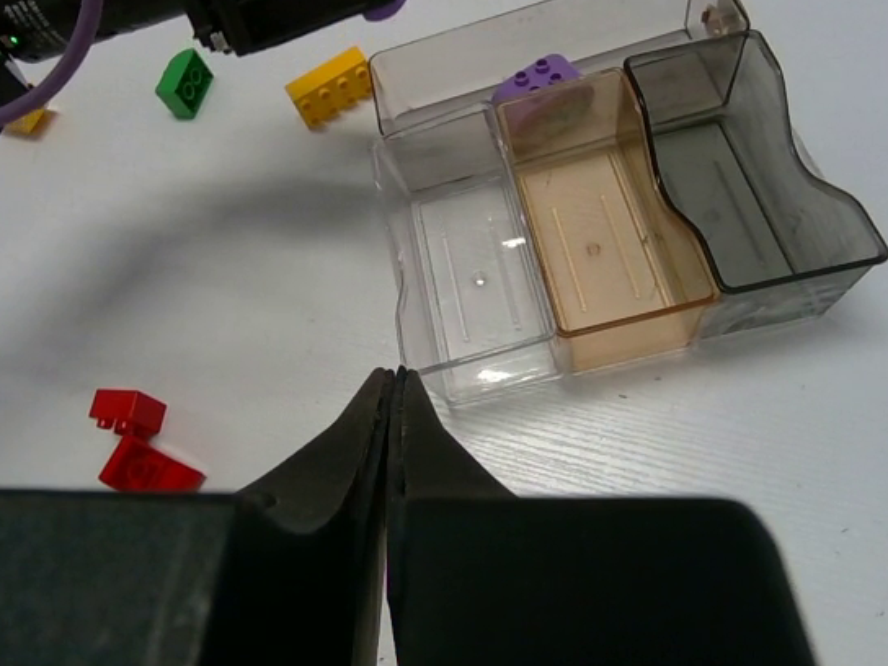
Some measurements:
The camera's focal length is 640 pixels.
Q1. Does a band rising from the image's bottom edge touch the green lego @ (185,84) before it touches the red lego @ (131,412)?
A1. no

Q2. Suppose the picture is shown in a mirror. Does the red lego @ (131,412) then appear on the left?
A2. no

Q3. Pulling the green lego @ (185,84) to centre it in the picture: is the trailing edge its right or left side?
A3. left

